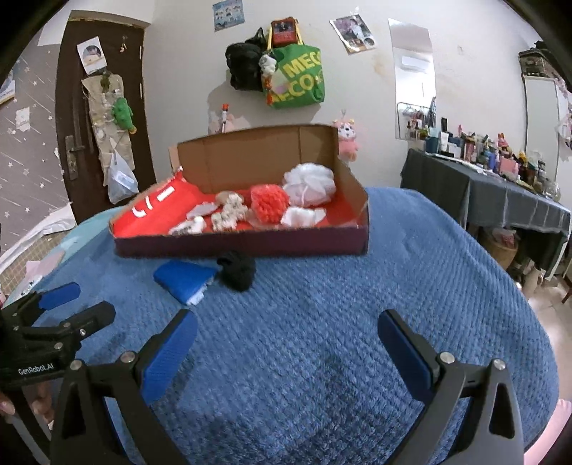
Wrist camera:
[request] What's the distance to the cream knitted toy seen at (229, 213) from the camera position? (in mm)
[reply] 308 millimeters
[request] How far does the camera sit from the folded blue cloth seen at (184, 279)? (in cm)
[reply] 21.2 centimeters
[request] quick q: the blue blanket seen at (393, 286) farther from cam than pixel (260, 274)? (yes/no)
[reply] No
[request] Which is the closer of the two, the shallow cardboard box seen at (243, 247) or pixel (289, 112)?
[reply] The shallow cardboard box seen at (243, 247)
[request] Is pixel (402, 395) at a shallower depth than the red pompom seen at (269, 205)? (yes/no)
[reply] Yes
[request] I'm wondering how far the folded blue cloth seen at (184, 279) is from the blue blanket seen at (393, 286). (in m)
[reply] 0.214 meters
